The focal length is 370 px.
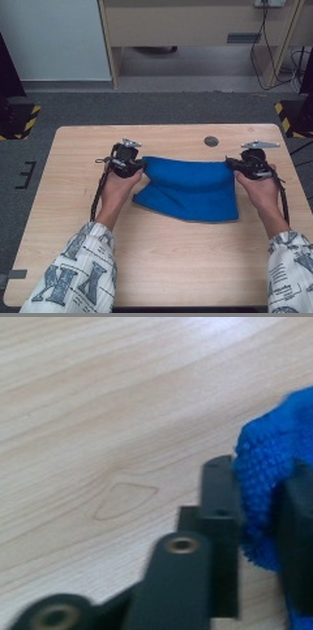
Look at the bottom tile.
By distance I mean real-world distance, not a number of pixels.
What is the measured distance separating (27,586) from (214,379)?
13.7 centimetres

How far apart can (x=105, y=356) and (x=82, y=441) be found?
0.057 m

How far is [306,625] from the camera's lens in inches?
5.29

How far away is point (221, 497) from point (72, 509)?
105 millimetres

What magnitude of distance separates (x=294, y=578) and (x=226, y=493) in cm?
2.4

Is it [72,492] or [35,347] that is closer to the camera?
[72,492]

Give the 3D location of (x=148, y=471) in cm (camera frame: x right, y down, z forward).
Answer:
(-0.3, -0.1, 18.1)

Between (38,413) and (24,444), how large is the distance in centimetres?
1.9

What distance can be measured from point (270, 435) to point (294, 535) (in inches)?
1.16

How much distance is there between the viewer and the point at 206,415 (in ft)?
0.639

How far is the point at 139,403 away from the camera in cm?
20.1

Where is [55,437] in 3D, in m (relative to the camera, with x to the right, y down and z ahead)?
(-0.049, -0.018, 0.194)

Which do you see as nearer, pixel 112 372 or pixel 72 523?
pixel 72 523

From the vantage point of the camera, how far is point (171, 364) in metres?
0.213

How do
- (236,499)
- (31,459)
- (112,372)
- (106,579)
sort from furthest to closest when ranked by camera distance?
(112,372)
(31,459)
(106,579)
(236,499)

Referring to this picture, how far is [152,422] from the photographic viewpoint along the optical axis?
195mm

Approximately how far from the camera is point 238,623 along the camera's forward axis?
14.6cm

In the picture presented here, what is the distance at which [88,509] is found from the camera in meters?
0.174

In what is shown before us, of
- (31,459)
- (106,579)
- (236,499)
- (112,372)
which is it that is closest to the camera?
(236,499)

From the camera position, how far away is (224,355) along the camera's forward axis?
0.703 feet

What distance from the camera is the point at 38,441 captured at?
19.4 cm

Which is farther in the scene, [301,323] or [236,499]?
[301,323]

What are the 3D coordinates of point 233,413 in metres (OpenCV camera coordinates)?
(0.041, -0.032, 0.195)
